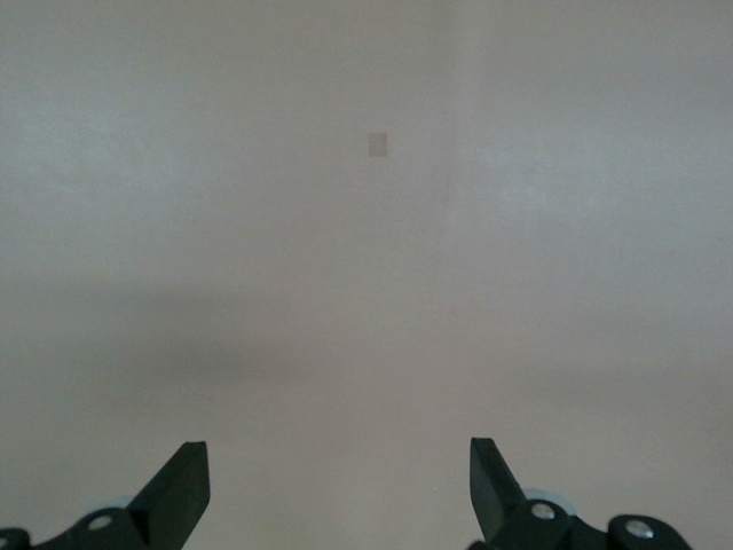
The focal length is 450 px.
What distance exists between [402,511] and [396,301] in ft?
0.99

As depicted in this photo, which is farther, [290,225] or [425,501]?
[425,501]

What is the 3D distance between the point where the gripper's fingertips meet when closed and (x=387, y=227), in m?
0.43

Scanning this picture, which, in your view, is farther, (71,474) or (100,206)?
(71,474)

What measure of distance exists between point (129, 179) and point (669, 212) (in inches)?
27.36

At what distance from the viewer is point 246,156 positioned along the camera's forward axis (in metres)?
0.55

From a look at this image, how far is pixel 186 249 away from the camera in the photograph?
0.56 metres

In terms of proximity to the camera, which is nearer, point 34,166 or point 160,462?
point 34,166

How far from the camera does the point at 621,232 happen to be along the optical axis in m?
0.58

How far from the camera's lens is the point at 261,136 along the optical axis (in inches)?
21.63

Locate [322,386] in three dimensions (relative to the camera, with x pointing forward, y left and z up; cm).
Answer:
(59.6, 6.4, -14.3)

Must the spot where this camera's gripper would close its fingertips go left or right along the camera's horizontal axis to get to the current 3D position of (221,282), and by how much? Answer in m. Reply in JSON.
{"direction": "left", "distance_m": 0.181}

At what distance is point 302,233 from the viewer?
1.860ft

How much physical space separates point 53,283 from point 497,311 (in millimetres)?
578

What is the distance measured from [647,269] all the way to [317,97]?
1.592 ft

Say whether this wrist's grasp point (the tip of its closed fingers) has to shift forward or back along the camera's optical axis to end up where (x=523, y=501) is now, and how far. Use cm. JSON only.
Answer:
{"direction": "back", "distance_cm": 5.2}

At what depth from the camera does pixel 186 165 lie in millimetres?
551

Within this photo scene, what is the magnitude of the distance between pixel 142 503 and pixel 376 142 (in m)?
0.50

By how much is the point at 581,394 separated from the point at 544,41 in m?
0.46

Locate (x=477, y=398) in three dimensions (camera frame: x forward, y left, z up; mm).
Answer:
(605, -146, -161)

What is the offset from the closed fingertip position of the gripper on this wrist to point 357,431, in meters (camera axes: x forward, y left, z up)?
(0.441, 0.006, -0.145)

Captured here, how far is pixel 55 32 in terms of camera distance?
52.5 cm

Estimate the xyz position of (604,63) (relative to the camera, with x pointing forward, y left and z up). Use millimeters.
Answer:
(550, -293, 271)

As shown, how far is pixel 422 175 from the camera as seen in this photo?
1.844ft

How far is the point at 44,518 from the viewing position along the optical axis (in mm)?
607
